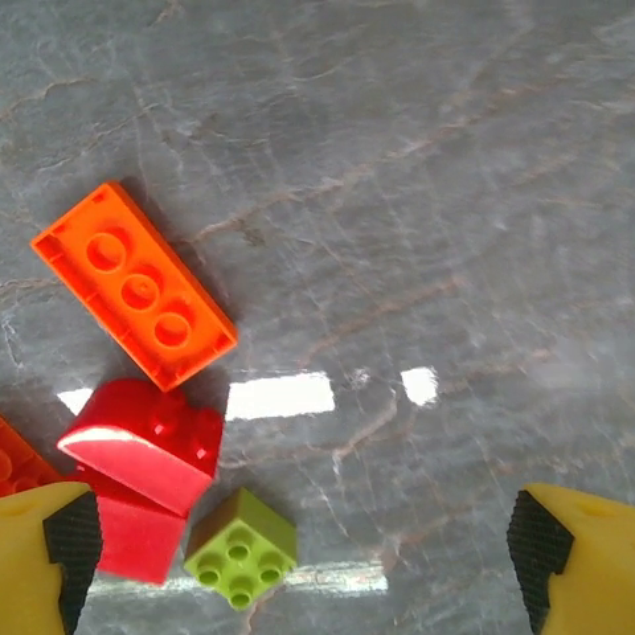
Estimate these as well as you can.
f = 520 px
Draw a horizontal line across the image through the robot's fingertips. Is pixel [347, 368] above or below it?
In the image, pixel [347, 368] is above the robot's fingertips.
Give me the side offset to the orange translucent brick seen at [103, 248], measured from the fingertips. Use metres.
Approximately 0.063 m left.
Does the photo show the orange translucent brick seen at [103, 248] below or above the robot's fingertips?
The orange translucent brick seen at [103, 248] appears above the robot's fingertips in the photo.
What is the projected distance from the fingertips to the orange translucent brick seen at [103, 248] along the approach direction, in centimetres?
Around 8.6 cm to go.
